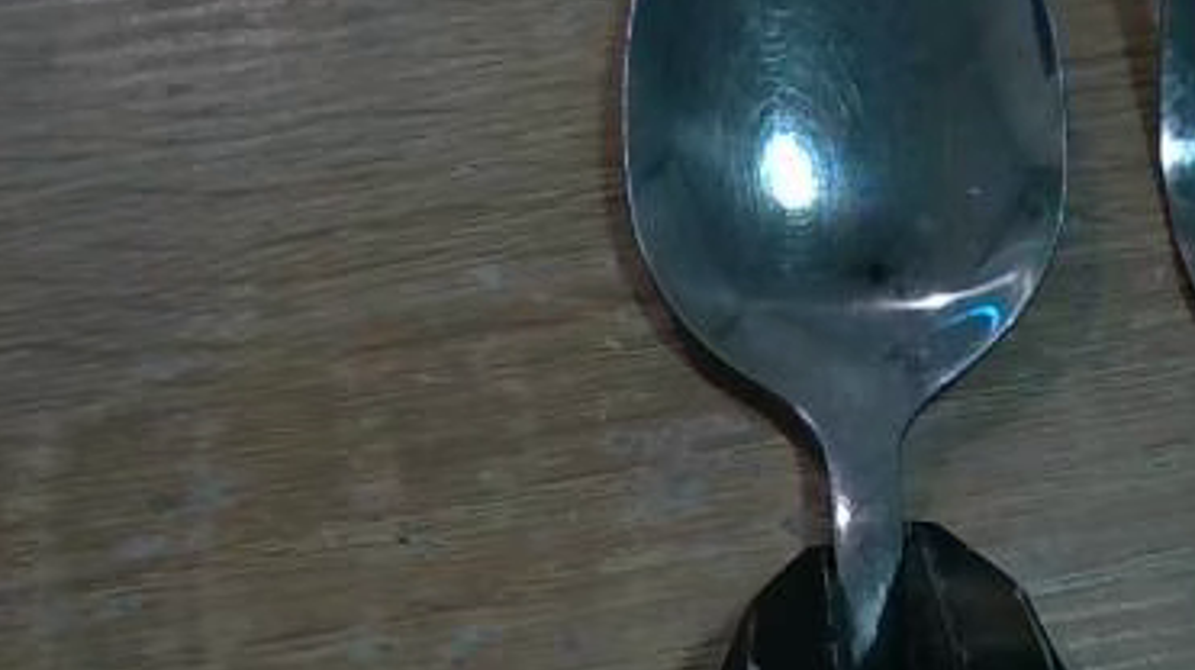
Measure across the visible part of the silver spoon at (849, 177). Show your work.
True span: about 3.8 cm
Endpoints: (623, 177), (1064, 177)
Span in the image = 1064 - 623 = 441 px
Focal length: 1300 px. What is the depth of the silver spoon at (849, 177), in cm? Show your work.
Depth = focal length * true span / span in the image = 1300 * 3.8 / 441 = 11.2 cm
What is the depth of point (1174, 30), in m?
0.129
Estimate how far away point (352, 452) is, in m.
0.113
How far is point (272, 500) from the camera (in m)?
0.111
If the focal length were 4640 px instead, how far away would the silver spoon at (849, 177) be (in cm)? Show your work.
Depth = focal length * true span / span in the image = 4640 * 3.8 / 441 = 40.0 cm
